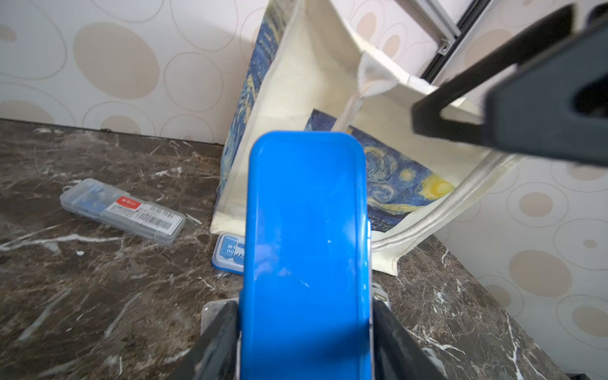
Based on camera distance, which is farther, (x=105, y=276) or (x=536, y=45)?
(x=105, y=276)

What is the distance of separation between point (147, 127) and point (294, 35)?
0.382 meters

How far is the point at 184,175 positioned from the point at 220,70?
206 mm

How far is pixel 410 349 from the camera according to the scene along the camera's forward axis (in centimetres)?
6.6

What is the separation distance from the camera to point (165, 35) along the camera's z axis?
348mm

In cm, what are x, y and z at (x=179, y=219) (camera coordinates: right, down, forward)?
(-16.4, 3.6, 28.5)

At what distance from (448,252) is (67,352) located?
73.0 cm

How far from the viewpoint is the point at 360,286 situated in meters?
0.081

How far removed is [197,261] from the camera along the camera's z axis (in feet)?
0.901

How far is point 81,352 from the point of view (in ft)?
0.582

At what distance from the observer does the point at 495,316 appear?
19.11 inches

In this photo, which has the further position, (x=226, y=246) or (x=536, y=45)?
(x=226, y=246)

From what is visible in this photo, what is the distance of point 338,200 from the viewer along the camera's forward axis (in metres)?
0.085

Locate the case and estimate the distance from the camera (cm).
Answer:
[305, 248], 8.2 cm

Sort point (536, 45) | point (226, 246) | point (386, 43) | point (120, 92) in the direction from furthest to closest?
1. point (386, 43)
2. point (120, 92)
3. point (226, 246)
4. point (536, 45)

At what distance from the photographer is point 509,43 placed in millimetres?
104

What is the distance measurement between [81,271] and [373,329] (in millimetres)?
284

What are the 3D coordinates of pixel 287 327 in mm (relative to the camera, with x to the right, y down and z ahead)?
(-6, 47, 78)
